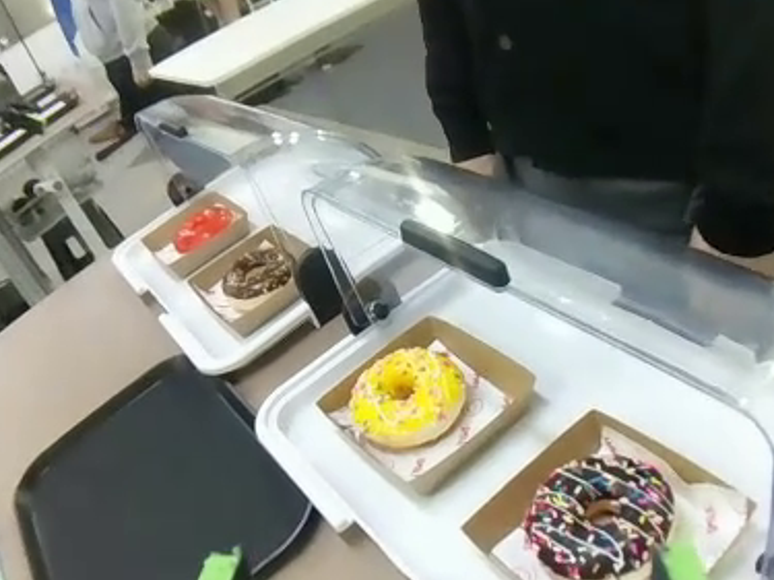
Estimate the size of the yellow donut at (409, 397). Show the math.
Physical span ≈ 9.2 cm
Opposite edges: (351, 399), (465, 399)
Span in pixels = 465 - 351 = 114 px
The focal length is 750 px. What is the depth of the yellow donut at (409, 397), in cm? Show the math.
Distance from the camera = focal length * physical span / span in pixels = 750 * 9.2 / 114 = 60.5 cm
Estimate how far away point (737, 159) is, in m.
0.47
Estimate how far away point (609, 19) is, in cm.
49.6
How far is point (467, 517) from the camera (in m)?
0.50
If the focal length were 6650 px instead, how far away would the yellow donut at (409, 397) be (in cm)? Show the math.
Distance from the camera = focal length * physical span / span in pixels = 6650 * 9.2 / 114 = 536.7 cm
